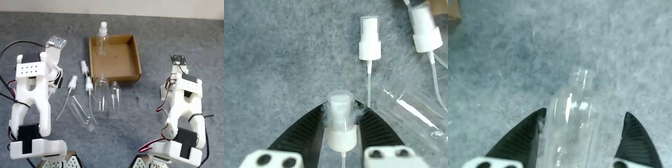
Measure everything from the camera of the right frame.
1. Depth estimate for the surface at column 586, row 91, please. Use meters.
The depth is 0.142 meters.
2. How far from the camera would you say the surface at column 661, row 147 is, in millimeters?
160 millimeters, roughly.
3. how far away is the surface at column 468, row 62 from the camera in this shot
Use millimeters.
Around 133 millimeters.
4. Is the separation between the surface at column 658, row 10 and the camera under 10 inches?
Yes.
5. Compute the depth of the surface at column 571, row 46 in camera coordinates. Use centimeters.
The depth is 13.1 centimeters.
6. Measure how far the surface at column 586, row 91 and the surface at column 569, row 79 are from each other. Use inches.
Somewhere around 0.8 inches.
